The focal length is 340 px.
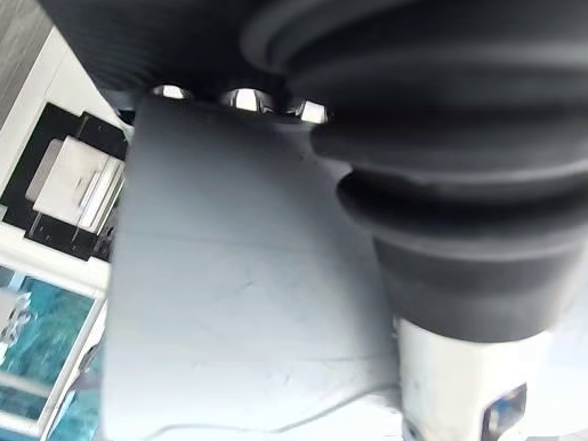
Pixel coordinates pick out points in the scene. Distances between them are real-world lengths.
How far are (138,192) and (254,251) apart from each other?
0.091 feet

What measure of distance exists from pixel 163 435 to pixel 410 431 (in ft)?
0.17

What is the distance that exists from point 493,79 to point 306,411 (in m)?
0.07

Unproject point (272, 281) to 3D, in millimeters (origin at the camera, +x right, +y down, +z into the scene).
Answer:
(-5, 13, 75)

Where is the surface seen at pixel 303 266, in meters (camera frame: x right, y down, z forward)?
(0.002, 0.010, 0.076)

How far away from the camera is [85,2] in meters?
0.06

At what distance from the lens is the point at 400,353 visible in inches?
2.95

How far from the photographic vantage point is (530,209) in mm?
52

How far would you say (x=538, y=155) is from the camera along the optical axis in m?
0.05

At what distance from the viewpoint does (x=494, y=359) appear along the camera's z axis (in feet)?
0.20

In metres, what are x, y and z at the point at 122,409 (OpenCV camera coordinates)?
(-0.035, 0.039, 0.071)

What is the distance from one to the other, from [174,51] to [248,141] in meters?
0.02

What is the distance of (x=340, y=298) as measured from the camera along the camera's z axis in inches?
3.06

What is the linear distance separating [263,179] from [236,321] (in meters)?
0.03

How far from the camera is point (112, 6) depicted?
0.197 ft

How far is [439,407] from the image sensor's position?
0.07 meters

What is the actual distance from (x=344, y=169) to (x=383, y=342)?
0.04 m

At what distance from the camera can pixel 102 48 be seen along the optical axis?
0.07 m
